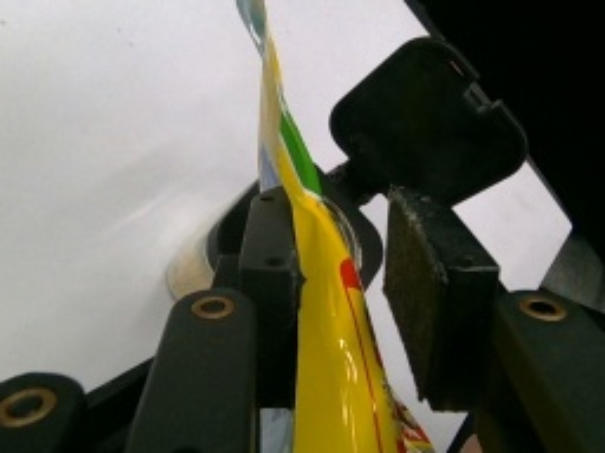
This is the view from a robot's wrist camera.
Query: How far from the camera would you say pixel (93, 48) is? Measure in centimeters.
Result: Roughly 30 cm
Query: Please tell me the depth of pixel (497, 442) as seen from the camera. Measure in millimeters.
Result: Roughly 73 mm
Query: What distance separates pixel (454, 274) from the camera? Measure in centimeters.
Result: Roughly 8 cm
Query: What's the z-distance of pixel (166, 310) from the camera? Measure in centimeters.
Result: Roughly 28 cm
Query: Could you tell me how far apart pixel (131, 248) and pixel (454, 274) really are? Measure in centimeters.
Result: Roughly 23 cm
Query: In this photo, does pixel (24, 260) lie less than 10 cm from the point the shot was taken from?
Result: Nope
